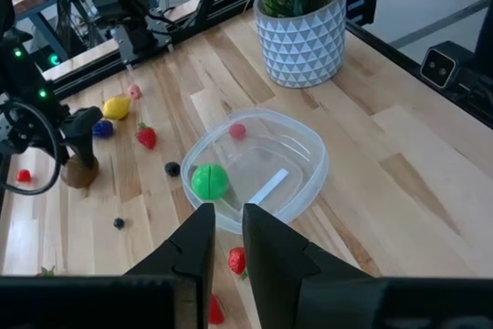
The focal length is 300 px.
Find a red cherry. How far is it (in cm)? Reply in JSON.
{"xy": [23, 177], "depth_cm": 55.7}
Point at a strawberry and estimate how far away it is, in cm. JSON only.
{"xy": [146, 133], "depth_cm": 50.3}
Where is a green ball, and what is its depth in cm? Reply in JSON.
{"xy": [209, 176], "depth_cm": 37.7}
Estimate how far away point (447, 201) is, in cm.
32.2
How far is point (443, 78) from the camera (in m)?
0.386
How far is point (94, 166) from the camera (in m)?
0.508
